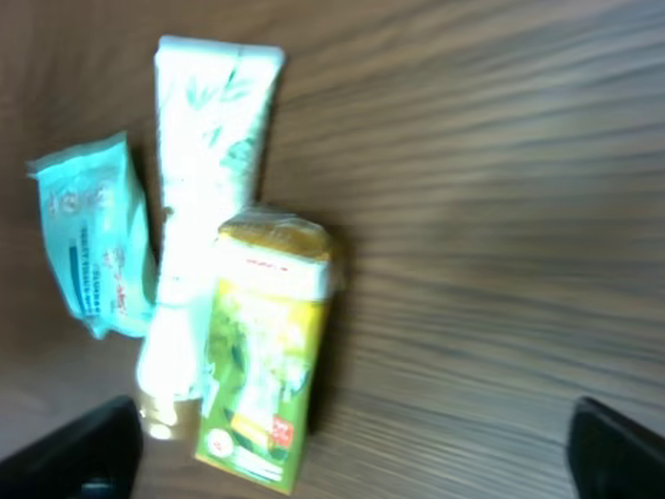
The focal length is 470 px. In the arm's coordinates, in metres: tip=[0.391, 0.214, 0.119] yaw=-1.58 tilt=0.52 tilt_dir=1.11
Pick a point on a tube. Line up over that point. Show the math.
Tube: pixel (215, 75)
Spot straight below the gripper: (484, 278)
Error right in the picture ≈ -0.138 m
Error up in the picture ≈ 0.092 m
Picture right, in the arm's axes = (cos(yaw), sin(yaw)) = (cos(-1.58), sin(-1.58)) = (-0.009, -1.000)
Picture up, in the arm's axes = (-sin(yaw), cos(yaw)) = (1.000, -0.009)
Move = error right × picture right + error up × picture up = -0.138 × (-0.009, -1.000) + 0.092 × (1.000, -0.009) = (0.093, 0.137) m
Target = tip + move = (0.391, 0.214) + (0.093, 0.137) = (0.484, 0.351) m
Distance to move = √(0.093² + 0.137²) = 0.166 m
Lined up before the move (within 0.02 m)? 0.166 ≥ 0.02, so no
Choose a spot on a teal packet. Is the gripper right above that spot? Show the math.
Teal packet: pixel (91, 194)
Spot straight below the gripper: (484, 278)
Error right in the picture ≈ -0.236 m
Error up in the picture ≈ 0.028 m
Picture right, in the arm's axes = (cos(yaw), sin(yaw)) = (cos(-1.58), sin(-1.58)) = (-0.009, -1.000)
Picture up, in the arm's axes = (-sin(yaw), cos(yaw)) = (1.000, -0.009)
Move = error right × picture right + error up × picture up = -0.236 × (-0.009, -1.000) + 0.028 × (1.000, -0.009) = (0.030, 0.236) m
Target = tip + move = (0.391, 0.214) + (0.030, 0.236) = (0.421, 0.450) m
Distance to move = √(0.030² + 0.236²) = 0.238 m
Lined up (within 0.02 m)? 0.238 ≥ 0.02, so no
